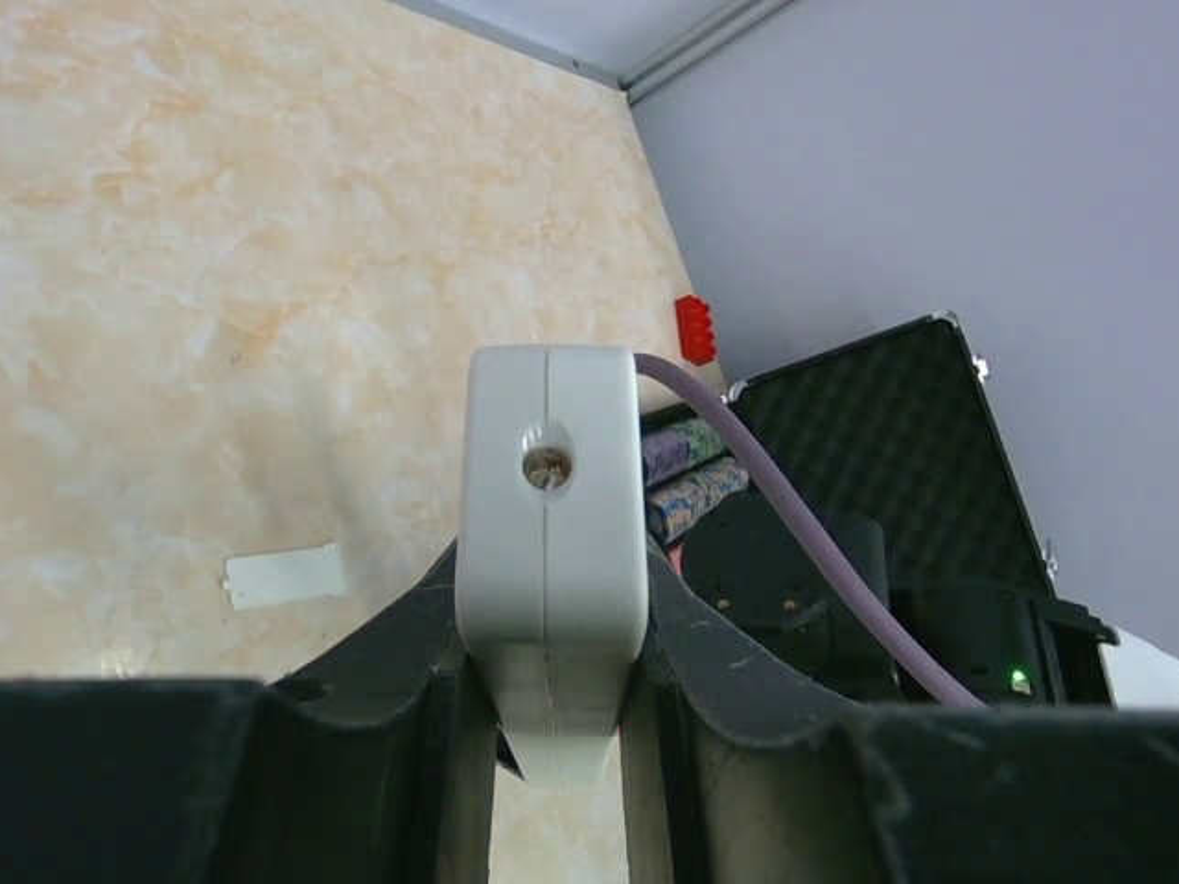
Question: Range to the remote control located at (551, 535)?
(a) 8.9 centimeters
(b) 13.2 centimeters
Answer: a

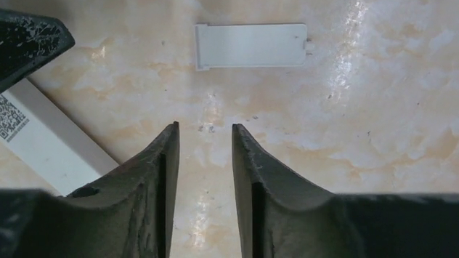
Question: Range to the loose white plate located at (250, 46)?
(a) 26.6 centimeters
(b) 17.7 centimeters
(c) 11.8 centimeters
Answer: b

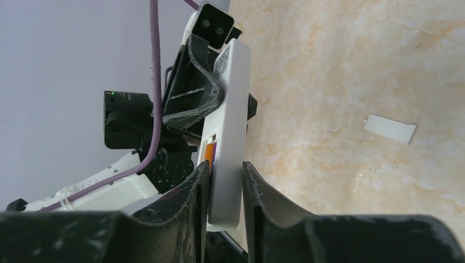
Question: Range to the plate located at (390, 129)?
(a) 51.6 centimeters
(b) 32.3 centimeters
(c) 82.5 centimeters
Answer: b

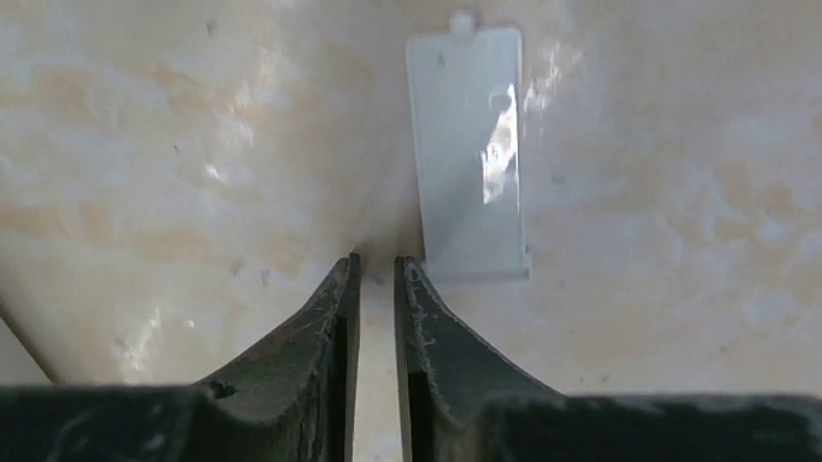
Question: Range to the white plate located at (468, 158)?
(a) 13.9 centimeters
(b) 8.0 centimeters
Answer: a

